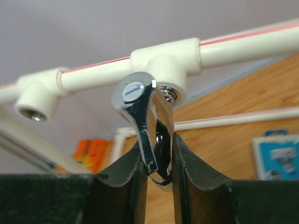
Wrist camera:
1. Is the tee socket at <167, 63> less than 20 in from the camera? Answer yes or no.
yes
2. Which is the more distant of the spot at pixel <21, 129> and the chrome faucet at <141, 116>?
spot at pixel <21, 129>
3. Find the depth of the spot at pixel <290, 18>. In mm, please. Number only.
568
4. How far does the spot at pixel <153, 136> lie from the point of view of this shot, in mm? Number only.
117
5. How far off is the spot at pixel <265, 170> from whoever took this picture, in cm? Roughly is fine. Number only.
42
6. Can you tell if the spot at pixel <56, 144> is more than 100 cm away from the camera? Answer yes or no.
no
